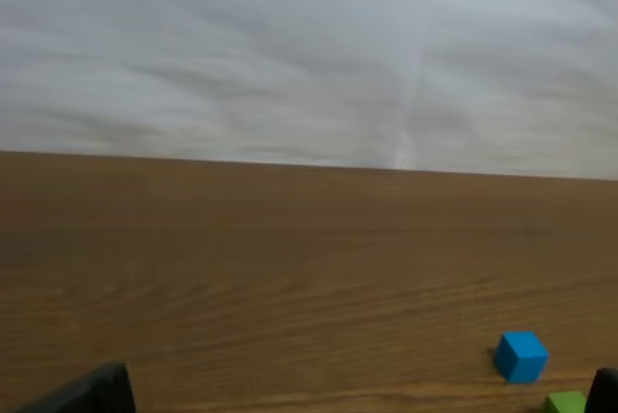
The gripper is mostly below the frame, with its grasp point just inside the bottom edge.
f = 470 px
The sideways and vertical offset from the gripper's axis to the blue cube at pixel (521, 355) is 11 cm to the right and 17 cm down.
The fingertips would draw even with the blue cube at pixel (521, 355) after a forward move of 20 cm.
